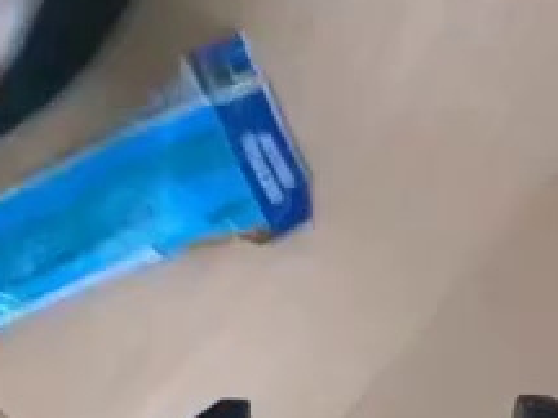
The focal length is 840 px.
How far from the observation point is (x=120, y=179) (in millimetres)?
184

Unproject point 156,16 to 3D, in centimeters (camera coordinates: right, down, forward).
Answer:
(-2.7, -4.2, 19.0)

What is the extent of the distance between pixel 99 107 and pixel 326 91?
5.4 centimetres

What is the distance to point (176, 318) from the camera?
0.201 m

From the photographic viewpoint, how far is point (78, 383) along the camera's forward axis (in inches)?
8.32

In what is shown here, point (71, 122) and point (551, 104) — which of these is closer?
point (551, 104)

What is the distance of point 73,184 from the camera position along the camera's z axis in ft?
0.609

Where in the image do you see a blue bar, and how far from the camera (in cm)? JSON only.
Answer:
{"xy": [52, 259], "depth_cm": 18.9}

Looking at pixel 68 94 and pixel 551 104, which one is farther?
pixel 68 94

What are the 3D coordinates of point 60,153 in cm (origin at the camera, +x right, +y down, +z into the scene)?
(-5.2, -1.3, 20.2)

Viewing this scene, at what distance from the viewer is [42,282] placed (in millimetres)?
191

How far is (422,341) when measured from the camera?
0.608 ft

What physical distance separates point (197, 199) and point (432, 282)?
54mm

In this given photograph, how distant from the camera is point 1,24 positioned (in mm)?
133

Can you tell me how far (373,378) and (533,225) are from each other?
0.050m

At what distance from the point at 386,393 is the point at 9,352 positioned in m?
0.099

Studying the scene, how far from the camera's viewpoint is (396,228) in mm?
183
